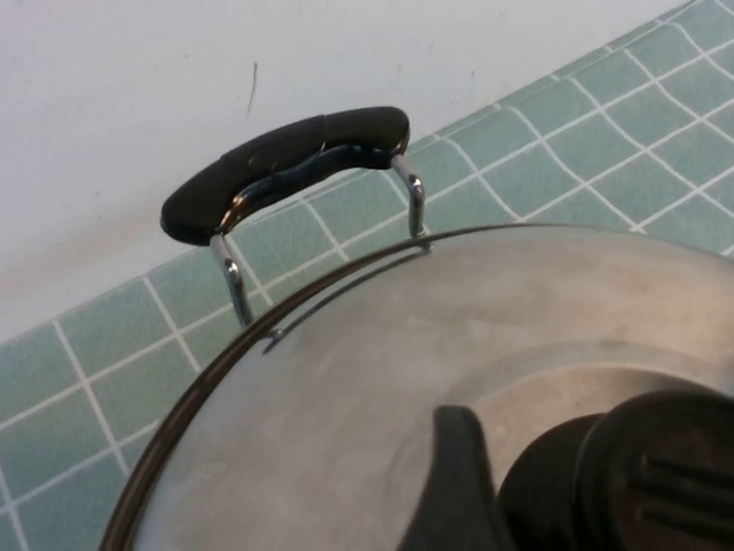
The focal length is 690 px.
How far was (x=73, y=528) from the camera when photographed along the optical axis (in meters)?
0.318

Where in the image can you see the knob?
[642,471]

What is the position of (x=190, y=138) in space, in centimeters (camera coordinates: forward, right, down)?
(35.6, -8.8, -7.5)

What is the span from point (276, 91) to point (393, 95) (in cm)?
8.1

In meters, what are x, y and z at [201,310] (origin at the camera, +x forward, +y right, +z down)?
(0.394, -0.092, 0.015)

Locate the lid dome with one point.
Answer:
(379, 380)

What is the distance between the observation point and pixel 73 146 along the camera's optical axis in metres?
0.323

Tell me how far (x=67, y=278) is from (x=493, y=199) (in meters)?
0.258

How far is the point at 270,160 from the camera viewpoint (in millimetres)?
231

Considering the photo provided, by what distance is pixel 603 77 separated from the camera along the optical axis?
50.9 centimetres

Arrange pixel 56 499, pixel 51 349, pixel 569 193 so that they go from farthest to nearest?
pixel 569 193 > pixel 51 349 > pixel 56 499

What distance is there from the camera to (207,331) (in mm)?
385

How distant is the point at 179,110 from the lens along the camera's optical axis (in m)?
0.340

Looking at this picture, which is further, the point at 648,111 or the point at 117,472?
the point at 648,111

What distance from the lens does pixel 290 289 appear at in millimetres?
401

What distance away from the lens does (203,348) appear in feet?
1.239

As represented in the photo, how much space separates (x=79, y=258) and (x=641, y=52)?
1.392 feet

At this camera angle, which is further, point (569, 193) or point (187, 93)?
point (569, 193)

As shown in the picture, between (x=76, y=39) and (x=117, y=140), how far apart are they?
56mm
